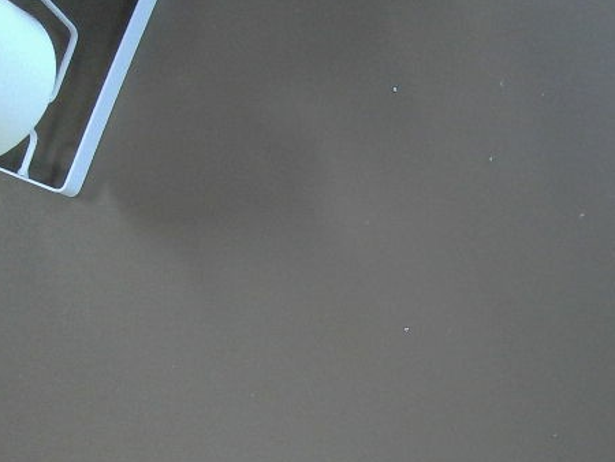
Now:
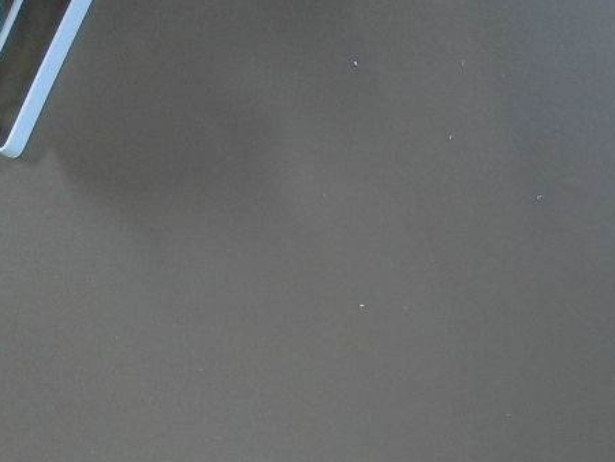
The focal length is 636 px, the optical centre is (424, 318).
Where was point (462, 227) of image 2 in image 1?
[505, 248]
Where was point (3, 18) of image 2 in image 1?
[59, 62]
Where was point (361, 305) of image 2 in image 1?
[406, 329]
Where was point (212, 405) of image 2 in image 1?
[265, 429]
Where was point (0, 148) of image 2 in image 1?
[60, 188]
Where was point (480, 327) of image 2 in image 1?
[525, 348]
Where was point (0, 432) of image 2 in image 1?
[68, 458]
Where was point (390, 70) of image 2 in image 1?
[429, 94]
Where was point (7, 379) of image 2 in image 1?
[72, 407]
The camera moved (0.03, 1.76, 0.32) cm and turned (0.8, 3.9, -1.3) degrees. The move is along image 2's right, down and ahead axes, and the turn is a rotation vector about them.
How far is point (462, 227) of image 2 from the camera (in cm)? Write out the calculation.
Match in image 1: (505, 248)
Lens distortion: small
Without the rotation = (505, 248) rotated by (-0.8, -3.9, 1.3) degrees = (463, 259)
Disparity in y = 259 - 227 = 32 px
Pixels from centre = 259 - 318 = -59 px
Depth = (focal length × move down - pixels from centre × move ahead) / disparity = (636 × 1.76 - (-59) × 0.32) / 32 = (1119.36 - (-18.88)) / 32 = 1138.24 / 32 = 35.6 cm
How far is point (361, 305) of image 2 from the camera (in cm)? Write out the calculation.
Match in image 1: (406, 329)
Lens distortion: small
Without the rotation = (406, 329) rotated by (-0.8, -3.9, 1.3) degrees = (362, 337)
Disparity in y = 337 - 305 = 32 px
Pixels from centre = 337 - 318 = 19 px
Depth = (focal length × move down - pixels from centre × move ahead) / disparity = (636 × 1.76 - 19 × 0.32) / 32 = (1119.36 - 6.08) / 32 = 1113.28 / 32 = 34.8 cm
